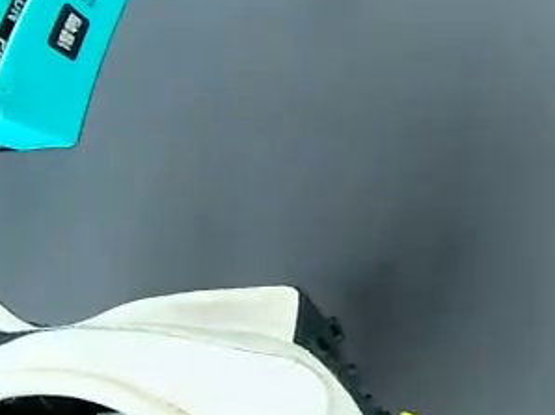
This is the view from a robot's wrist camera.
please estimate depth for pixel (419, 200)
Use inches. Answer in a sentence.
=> The distance between the camera and pixel (419, 200) comes out to 13.7 inches.
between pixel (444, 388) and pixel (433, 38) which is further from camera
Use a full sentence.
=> In terms of distance to the camera, between pixel (444, 388) and pixel (433, 38) the larger belongs to pixel (433, 38).
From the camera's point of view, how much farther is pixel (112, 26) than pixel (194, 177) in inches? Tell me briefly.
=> Depth-wise, pixel (112, 26) exceeds pixel (194, 177) by 2.5 inches.
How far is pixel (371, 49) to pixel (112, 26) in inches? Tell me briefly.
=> The distance separating pixel (371, 49) and pixel (112, 26) is roughly 13.7 inches.
